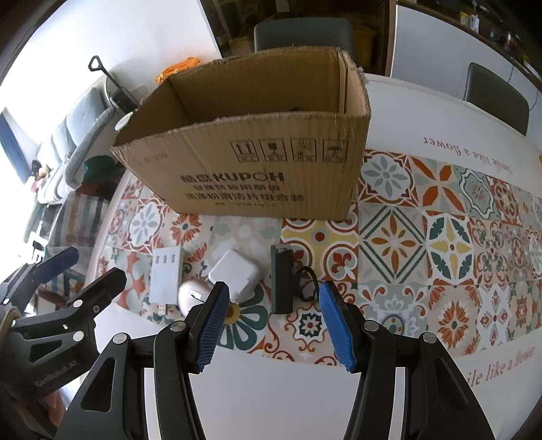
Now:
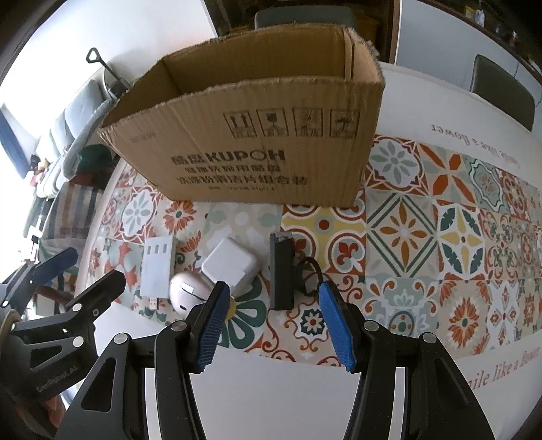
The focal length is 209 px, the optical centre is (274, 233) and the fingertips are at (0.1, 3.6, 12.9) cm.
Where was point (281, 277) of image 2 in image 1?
[281, 284]
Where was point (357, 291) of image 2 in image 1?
[351, 297]
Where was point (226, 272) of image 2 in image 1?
[230, 280]
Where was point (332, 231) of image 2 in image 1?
[327, 242]
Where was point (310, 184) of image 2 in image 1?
[306, 201]
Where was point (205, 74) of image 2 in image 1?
[209, 93]
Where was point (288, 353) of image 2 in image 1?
[287, 353]
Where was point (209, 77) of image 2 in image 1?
[213, 95]
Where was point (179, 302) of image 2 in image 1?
[187, 308]
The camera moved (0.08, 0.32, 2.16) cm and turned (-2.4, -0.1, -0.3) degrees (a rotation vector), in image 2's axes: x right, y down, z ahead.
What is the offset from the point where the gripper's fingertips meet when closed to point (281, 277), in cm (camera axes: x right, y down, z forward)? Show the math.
In image 1: (281, 284)
Lens distortion: small
With the camera's turn undone = (281, 284) rotated by (2.4, 0.1, 0.3) degrees = (281, 275)
Shift in y = 275 − 277 = -2 px, too small to triangulate
Depth ≈ 17.6 cm
Right of the camera = (x − centre x) × depth / focal length = (281 − 274) × 17.6 / 209 = 0.6 cm
Down from the camera = (y − centre y) × depth / focal length = (277 − 233) × 17.6 / 209 = 3.7 cm
Offset = (right, down, depth) − fingertips = (0.6, 3.7, 17.6) − (0.1, 3.6, 12.9) = (0.5, 0.1, 4.7) cm
Is that point where the fingertips would close? no
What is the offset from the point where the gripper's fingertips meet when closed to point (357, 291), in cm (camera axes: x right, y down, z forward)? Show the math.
In image 1: (351, 297)
Lens distortion: small
With the camera's turn undone = (351, 297) rotated by (2.4, 0.1, 0.3) degrees = (350, 288)
Shift in x = 350 − 357 = -7 px, too small to triangulate
Depth ≈ 18.4 cm
Right of the camera ≈ 8.0 cm
Down from the camera ≈ 5.6 cm
Offset = (right, down, depth) − fingertips = (8.0, 5.6, 18.4) − (0.1, 3.6, 12.9) = (7.9, 2.0, 5.5) cm
Is that point where the fingertips would close? no
